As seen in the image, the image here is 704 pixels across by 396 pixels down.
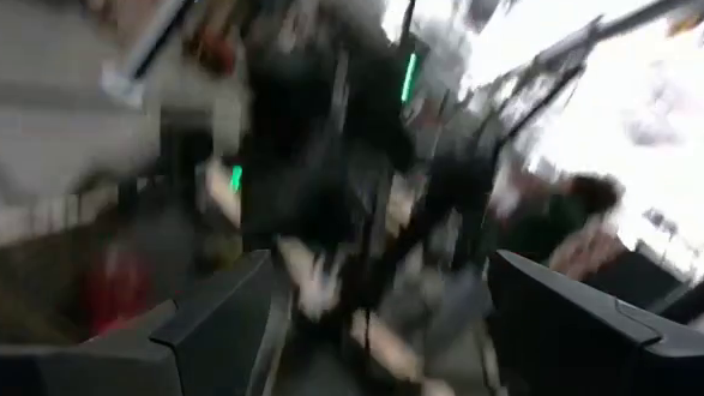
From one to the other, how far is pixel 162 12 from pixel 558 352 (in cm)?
293.7

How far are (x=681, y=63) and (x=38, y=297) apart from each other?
4.17m

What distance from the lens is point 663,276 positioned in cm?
288.5

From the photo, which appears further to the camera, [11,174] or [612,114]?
[612,114]

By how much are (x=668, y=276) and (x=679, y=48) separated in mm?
1761

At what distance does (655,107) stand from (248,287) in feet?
14.62

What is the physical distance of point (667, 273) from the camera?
2883 mm

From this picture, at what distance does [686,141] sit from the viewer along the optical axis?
346.3 cm

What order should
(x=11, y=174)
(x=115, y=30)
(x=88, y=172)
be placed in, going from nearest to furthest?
(x=88, y=172) → (x=11, y=174) → (x=115, y=30)

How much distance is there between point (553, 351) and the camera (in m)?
0.08

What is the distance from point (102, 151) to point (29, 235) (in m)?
1.93

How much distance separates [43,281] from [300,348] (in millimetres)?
378

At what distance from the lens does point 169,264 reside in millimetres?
581

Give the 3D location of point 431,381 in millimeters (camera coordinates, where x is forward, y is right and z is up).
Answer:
(781, 160, -371)

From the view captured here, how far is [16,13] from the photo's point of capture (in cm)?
247.9

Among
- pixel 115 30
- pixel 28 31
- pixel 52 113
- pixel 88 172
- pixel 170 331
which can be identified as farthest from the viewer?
pixel 115 30

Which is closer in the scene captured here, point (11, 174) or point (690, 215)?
point (11, 174)

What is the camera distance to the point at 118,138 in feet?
7.45

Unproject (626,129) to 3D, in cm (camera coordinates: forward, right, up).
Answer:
(374.2, 265.6, 66.8)

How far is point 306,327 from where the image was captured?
70.4 cm

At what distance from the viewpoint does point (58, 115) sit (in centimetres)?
202.9

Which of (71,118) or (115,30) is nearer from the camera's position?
(71,118)

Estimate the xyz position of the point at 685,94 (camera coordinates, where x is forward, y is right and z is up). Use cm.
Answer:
(322.9, 278.0, 86.6)
